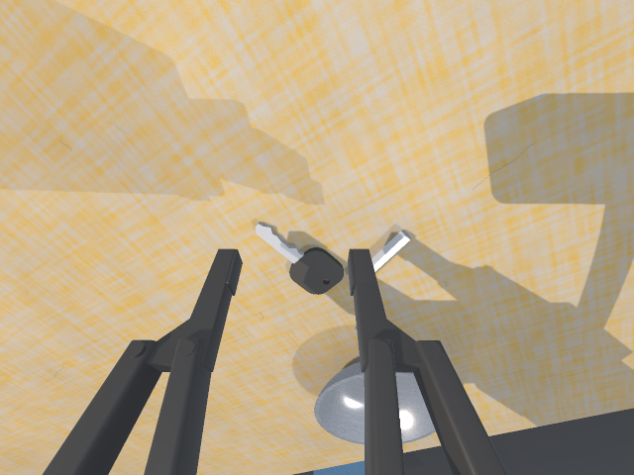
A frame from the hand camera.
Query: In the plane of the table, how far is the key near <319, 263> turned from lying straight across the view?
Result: 44 deg
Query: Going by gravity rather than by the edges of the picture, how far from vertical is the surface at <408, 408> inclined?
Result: 47 deg
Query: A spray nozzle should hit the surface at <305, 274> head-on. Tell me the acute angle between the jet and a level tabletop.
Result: 90 deg
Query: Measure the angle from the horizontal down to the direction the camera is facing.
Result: 60 deg
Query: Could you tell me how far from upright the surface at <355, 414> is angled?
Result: 45 deg
